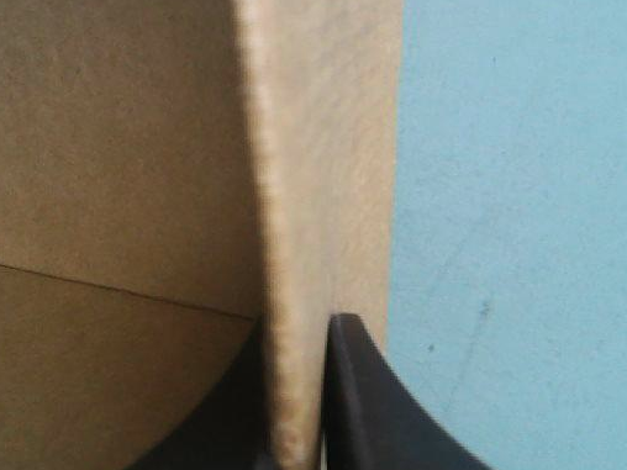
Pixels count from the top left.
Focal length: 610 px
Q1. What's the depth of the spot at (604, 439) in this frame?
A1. Estimated at 355 millimeters.

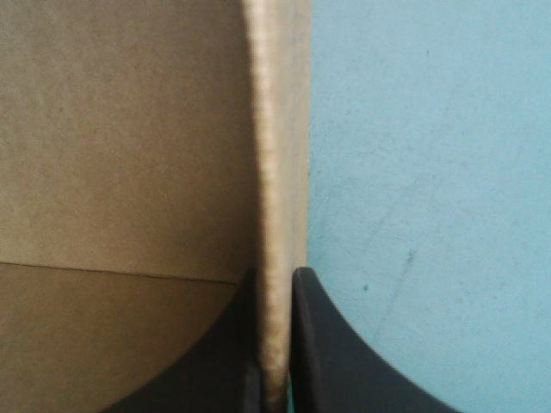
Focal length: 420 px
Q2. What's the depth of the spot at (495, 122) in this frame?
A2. Estimated at 308 millimeters.

